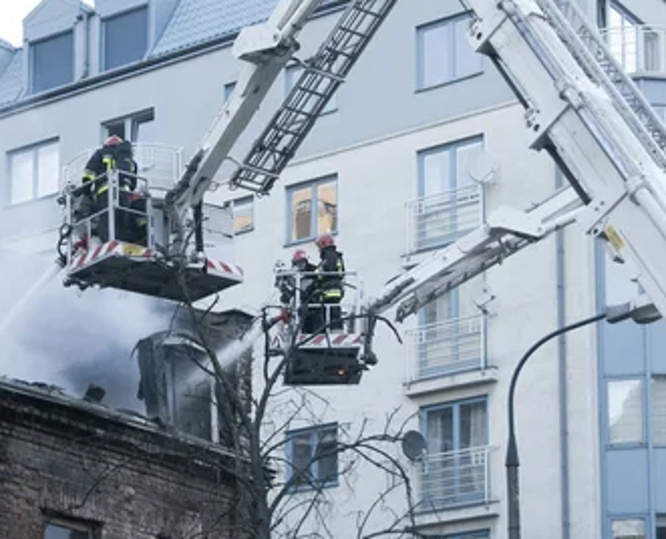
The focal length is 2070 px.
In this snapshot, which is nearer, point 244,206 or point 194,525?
point 194,525

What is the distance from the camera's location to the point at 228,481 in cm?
2675

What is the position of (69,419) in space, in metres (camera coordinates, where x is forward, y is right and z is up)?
(24.49, -3.12, -1.77)

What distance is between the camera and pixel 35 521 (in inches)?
944

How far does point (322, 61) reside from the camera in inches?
1017

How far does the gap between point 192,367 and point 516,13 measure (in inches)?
322

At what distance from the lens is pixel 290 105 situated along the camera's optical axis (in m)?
26.1

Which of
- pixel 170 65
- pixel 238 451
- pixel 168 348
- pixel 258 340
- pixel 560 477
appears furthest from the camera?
pixel 170 65

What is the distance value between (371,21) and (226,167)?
286cm

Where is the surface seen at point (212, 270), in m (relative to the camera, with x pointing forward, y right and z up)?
(26.09, -1.52, -0.01)

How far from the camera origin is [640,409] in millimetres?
41322

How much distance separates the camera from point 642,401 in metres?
41.4

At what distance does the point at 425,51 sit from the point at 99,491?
73.3ft

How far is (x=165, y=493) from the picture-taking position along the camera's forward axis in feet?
85.8

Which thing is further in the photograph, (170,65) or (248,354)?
(170,65)

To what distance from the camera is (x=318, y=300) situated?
85.4 feet

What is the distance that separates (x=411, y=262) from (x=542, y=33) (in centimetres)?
2289

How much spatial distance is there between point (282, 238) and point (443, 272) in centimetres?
1967

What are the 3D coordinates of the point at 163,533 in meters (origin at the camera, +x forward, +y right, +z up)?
(25.99, -2.12, -3.32)

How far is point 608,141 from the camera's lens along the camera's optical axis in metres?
20.4

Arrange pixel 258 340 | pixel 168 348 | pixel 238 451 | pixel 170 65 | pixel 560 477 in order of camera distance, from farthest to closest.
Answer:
pixel 170 65
pixel 560 477
pixel 258 340
pixel 168 348
pixel 238 451

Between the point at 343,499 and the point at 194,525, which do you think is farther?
the point at 343,499

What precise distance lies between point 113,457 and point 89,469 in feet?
1.53
